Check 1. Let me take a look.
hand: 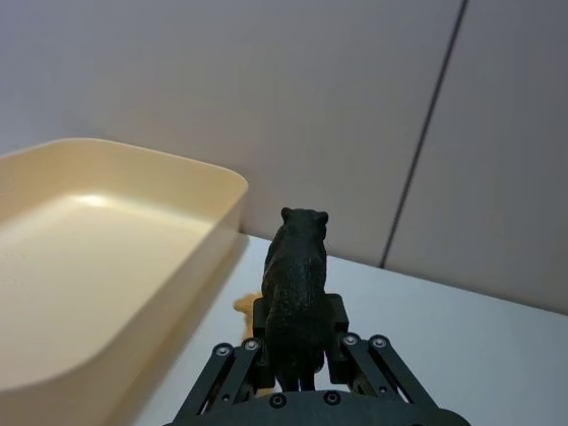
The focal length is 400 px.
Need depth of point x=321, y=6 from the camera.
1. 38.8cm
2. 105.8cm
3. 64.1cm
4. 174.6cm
1
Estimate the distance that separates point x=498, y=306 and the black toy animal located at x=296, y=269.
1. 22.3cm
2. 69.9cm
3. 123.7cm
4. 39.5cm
4
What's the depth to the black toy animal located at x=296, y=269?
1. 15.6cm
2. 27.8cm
1
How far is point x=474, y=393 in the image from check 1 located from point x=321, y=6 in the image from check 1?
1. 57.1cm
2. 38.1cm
2
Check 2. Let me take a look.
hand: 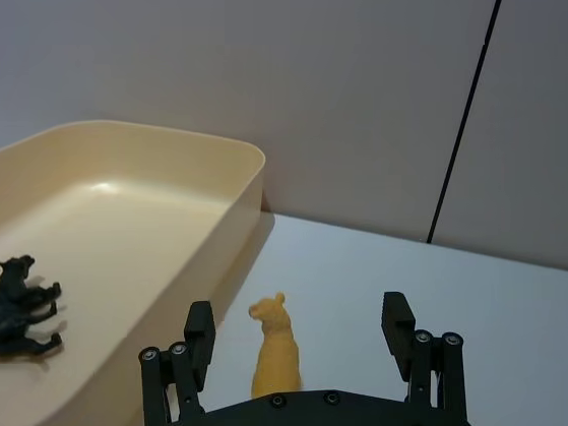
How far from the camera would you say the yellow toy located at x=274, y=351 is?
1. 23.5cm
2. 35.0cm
1
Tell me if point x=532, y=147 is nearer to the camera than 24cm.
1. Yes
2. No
2
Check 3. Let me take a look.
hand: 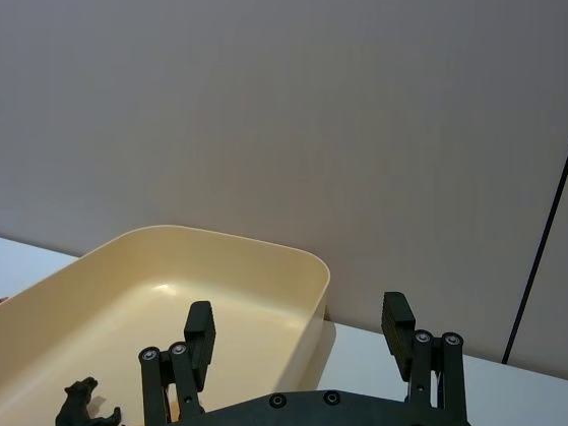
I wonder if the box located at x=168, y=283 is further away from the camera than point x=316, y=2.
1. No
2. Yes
2
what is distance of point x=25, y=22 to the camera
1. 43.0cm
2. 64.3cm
1
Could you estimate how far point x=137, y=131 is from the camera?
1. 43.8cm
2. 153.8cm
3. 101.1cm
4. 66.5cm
1
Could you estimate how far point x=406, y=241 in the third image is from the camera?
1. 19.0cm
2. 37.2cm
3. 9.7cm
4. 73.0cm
2
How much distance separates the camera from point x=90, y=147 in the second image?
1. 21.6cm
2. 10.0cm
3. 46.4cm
3
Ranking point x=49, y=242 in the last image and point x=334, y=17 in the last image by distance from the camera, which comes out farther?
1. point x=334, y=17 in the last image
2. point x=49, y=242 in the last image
2
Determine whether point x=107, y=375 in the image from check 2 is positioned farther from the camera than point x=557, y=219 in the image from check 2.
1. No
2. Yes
1
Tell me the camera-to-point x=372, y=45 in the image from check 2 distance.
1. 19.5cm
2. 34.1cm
2
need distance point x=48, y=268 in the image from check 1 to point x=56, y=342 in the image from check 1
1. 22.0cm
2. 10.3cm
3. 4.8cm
2
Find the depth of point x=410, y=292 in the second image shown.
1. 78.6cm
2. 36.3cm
2
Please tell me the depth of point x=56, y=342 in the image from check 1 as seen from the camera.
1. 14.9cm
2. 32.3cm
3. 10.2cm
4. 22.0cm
2
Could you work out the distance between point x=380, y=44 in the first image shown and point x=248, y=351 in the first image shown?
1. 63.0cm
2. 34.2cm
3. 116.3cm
2
